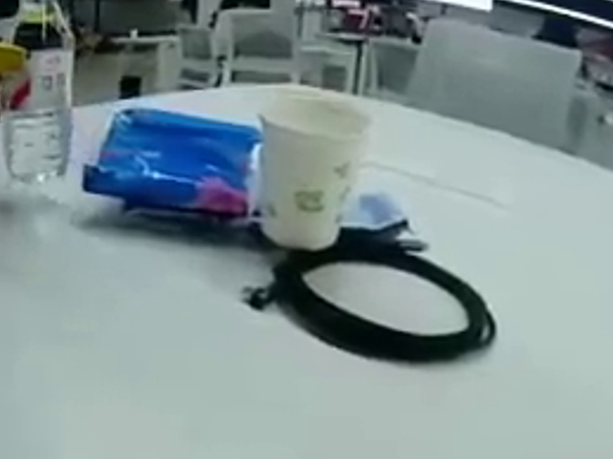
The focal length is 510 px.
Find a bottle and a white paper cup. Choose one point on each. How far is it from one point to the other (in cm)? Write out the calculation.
Bottle: pixel (36, 117), depth: about 36.6 cm
White paper cup: pixel (294, 216), depth: about 31.1 cm
Offset in the image plane: about 22.7 cm
Depth offset = 36.6 - 31.1 = 5.5 cm
Total distance = sqrt(offset in the image plane^2 + depth offset^2) = sqrt(22.7^2 + 5.5^2) = 23.4 cm
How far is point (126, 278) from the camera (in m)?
0.316
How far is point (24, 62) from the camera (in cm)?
32.7
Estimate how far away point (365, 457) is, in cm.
20.3
